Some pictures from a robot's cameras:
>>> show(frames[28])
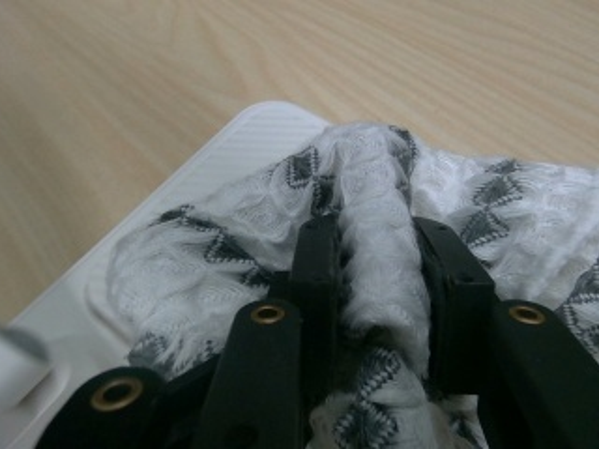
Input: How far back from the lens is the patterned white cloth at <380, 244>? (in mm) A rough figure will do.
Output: 71
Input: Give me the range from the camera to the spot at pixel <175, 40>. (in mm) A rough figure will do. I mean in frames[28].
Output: 208
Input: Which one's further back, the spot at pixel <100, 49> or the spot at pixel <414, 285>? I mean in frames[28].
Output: spot at pixel <100, 49>
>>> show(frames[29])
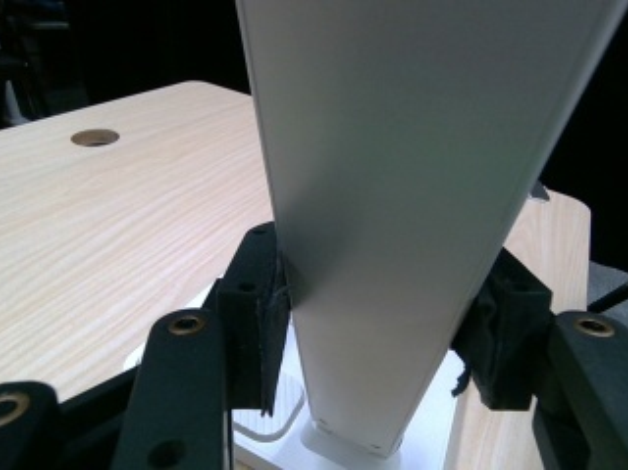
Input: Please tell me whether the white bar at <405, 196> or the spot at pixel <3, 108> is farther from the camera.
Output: spot at pixel <3, 108>
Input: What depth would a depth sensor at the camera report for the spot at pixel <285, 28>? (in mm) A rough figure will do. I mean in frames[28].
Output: 208
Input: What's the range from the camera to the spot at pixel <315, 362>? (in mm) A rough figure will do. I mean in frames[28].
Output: 64
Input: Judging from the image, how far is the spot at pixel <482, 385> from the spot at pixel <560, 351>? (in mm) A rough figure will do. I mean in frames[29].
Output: 21
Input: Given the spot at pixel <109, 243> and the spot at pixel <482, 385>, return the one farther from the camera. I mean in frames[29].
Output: spot at pixel <109, 243>
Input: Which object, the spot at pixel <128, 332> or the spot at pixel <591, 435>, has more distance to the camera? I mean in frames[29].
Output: spot at pixel <128, 332>
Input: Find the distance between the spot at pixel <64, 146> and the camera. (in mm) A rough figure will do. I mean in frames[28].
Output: 175
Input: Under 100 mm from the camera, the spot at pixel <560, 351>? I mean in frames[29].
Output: yes
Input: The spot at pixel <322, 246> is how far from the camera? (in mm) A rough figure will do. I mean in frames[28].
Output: 73
